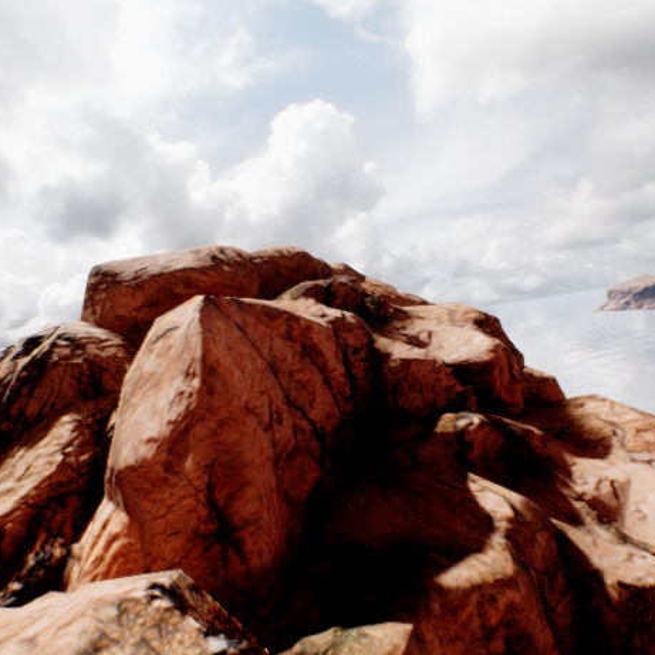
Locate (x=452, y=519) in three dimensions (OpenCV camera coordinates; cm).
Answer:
(532, 823, 1928)

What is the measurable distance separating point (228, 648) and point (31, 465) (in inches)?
776

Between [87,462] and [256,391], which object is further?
[87,462]

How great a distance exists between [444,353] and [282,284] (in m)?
14.8

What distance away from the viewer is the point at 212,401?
1702 cm

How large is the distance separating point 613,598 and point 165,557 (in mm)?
17795

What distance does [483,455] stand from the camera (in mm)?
25295

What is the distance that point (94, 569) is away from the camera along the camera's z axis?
17460mm

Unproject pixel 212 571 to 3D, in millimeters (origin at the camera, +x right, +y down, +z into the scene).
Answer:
(-3873, 8225, 14952)

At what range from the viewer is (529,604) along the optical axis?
1577cm

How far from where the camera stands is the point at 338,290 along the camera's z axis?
117 ft

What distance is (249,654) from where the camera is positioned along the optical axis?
9127mm

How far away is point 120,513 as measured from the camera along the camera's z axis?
59.0 ft

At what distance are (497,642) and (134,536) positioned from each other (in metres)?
13.4

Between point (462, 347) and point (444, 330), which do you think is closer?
point (462, 347)

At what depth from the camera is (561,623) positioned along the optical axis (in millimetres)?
17796

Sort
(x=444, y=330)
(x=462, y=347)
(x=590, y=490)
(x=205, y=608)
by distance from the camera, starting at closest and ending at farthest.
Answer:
(x=205, y=608)
(x=590, y=490)
(x=462, y=347)
(x=444, y=330)

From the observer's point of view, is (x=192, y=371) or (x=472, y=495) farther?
(x=472, y=495)

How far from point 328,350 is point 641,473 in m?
18.8

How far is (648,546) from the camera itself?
21.4 metres

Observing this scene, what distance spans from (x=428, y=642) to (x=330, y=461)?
1302 cm

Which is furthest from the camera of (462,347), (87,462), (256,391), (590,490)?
(462,347)

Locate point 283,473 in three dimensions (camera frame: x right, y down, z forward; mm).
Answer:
(-1961, 6492, 19836)
